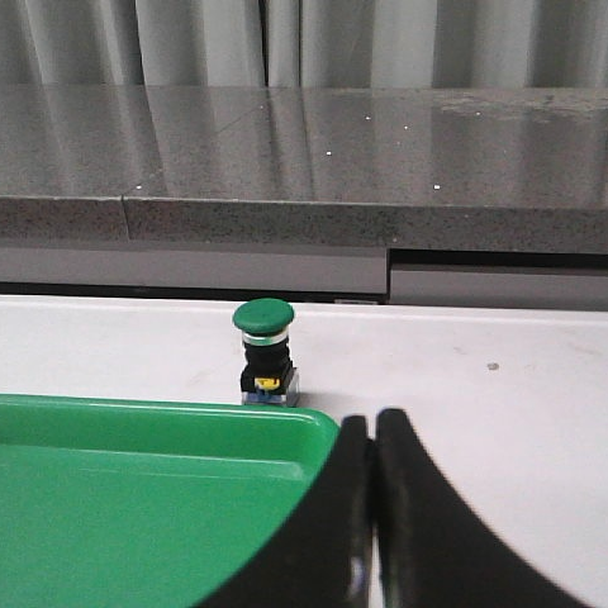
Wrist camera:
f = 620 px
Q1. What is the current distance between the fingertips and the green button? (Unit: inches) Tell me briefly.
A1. Distance from the fingertips to the green button: 11.0 inches.

